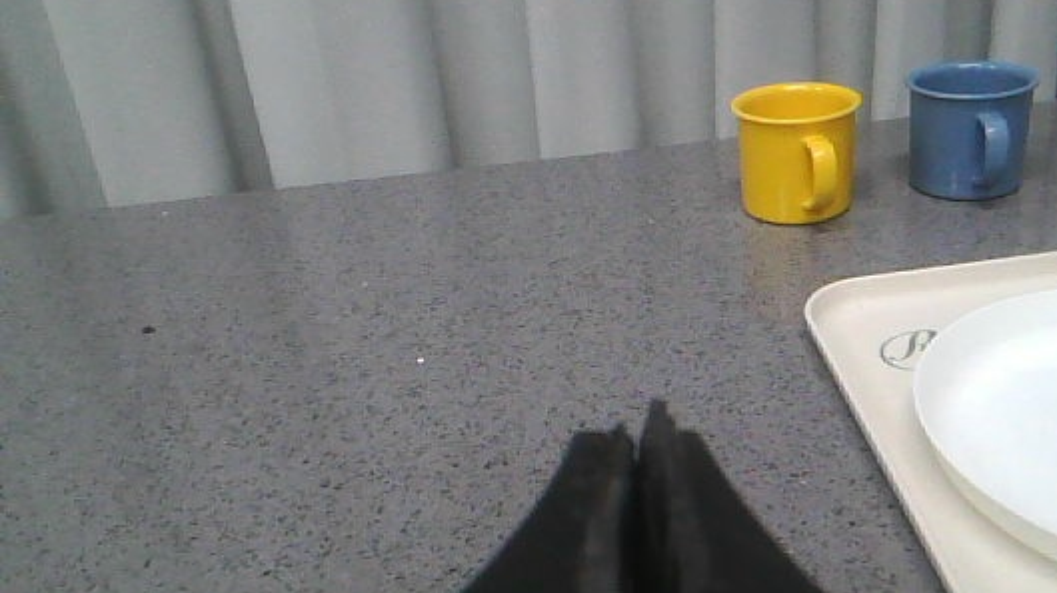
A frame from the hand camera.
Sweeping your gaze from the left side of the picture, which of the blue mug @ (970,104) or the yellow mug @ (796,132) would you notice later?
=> the blue mug
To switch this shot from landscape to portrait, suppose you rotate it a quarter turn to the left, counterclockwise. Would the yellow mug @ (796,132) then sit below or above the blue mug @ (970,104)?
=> below
